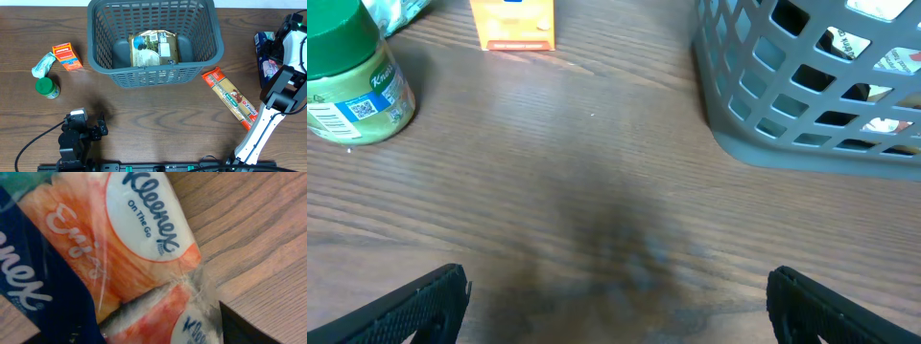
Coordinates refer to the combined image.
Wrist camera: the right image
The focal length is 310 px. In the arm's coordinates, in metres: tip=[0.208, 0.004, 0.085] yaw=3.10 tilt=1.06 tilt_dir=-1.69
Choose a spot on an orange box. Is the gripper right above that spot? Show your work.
Orange box: at (511, 22)
Spot straight below the gripper: (590, 328)
Gap right in the image ≈ -0.084 m
Gap up in the image ≈ 0.234 m
Image right, in the arm's axes = (cos(yaw), sin(yaw)) = (cos(3.10), sin(3.10)) = (-0.999, 0.042)
Image up, in the arm's axes = (-sin(yaw), cos(yaw)) = (-0.042, -0.999)
Move = gap right × image right + gap up × image up = -0.084 × (-0.999, 0.042) + 0.234 × (-0.042, -0.999) = (0.074, -0.237) m
New position = tip + move = (0.208, 0.004) + (0.074, -0.237) = (0.282, -0.233) m
Length of the move = √(0.074² + (-0.237)²) = 0.248 m
Lined up (within 0.02 m)? 0.248 ≥ 0.02, so no
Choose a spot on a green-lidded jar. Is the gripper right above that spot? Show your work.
Green-lidded jar: at (350, 81)
Spot straight below the gripper: (590, 328)
Gap right in the image ≈ -0.150 m
Gap up in the image ≈ 0.118 m
Image right, in the arm's axes = (cos(yaw), sin(yaw)) = (cos(3.10), sin(3.10)) = (-0.999, 0.042)
Image up, in the arm's axes = (-sin(yaw), cos(yaw)) = (-0.042, -0.999)
Move = gap right × image right + gap up × image up = -0.150 × (-0.999, 0.042) + 0.118 × (-0.042, -0.999) = (0.145, -0.124) m
New position = tip + move = (0.208, 0.004) + (0.145, -0.124) = (0.353, -0.120) m
Length of the move = √(0.145² + (-0.124)²) = 0.191 m
Lined up (within 0.02 m)? 0.191 ≥ 0.02, so no
